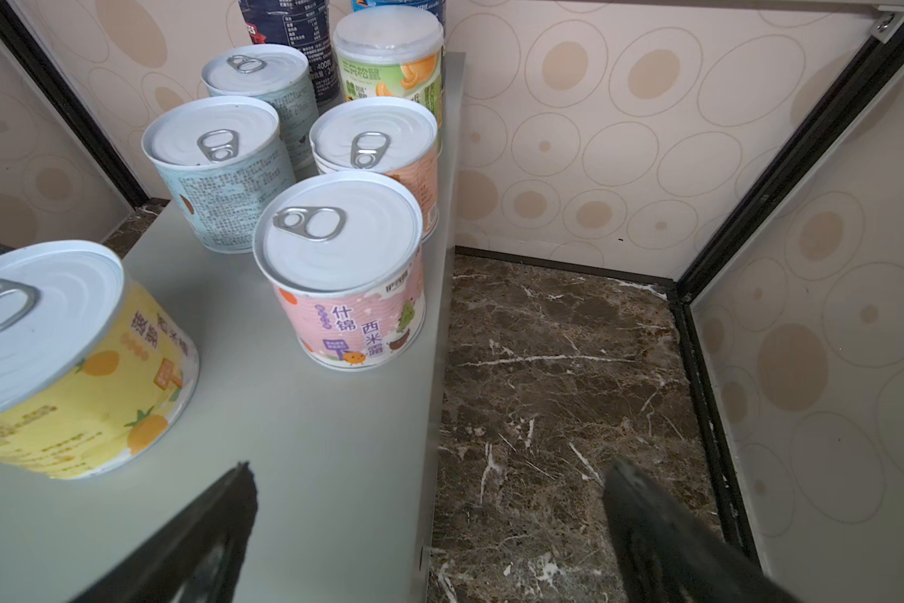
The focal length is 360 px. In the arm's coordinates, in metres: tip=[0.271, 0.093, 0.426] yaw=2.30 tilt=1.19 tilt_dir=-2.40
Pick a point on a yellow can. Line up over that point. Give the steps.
Yellow can: pixel (44, 360)
Where the gripper would land: (432, 536)
Error right in the image ≈ -0.131 m
Error up in the image ≈ 0.038 m
Image right, in the arm's axes = (cos(yaw), sin(yaw)) = (cos(2.30), sin(2.30)) = (-0.666, 0.746)
Image up, in the arm's axes = (-sin(yaw), cos(yaw)) = (-0.746, -0.666)
Move = error right · image right + error up · image up = -0.131 · (-0.666, 0.746) + 0.038 · (-0.746, -0.666) = (0.059, -0.123) m
New position = tip + move = (0.271, 0.093) + (0.059, -0.123) = (0.330, -0.030) m
Distance to move = √(0.059² + (-0.123)²) = 0.136 m
Already lined up (within 0.02 m)? 0.136 ≥ 0.02, so no
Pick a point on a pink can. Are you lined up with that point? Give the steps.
Pink can: pixel (346, 270)
Where the gripper would land: (432, 536)
Error right in the image ≈ -0.034 m
Error up in the image ≈ 0.076 m
Image right, in the arm's axes = (cos(yaw), sin(yaw)) = (cos(2.30), sin(2.30)) = (-0.666, 0.746)
Image up, in the arm's axes = (-sin(yaw), cos(yaw)) = (-0.746, -0.666)
Move = error right · image right + error up · image up = -0.034 · (-0.666, 0.746) + 0.076 · (-0.746, -0.666) = (-0.034, -0.076) m
New position = tip + move = (0.271, 0.093) + (-0.034, -0.076) = (0.237, 0.017) m
Distance to move = √((-0.034)² + (-0.076)²) = 0.083 m
Lined up (within 0.02 m)? 0.083 ≥ 0.02, so no
